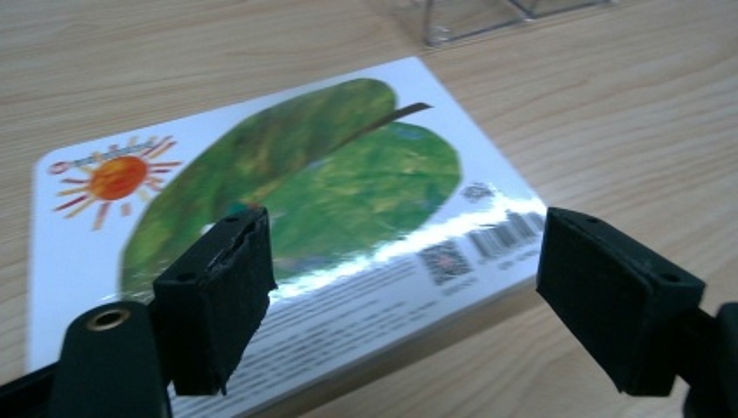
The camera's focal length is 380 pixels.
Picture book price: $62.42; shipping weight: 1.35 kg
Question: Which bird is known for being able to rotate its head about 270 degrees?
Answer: The owl

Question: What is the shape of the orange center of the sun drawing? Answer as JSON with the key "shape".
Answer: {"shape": "circle"}

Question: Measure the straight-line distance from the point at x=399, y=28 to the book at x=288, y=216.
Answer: about 16.3 cm

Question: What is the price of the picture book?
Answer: The picture book costs $62.42.

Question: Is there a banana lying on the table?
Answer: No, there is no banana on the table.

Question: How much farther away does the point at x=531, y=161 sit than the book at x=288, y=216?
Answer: about 4.0 cm

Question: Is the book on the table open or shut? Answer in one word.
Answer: Shut

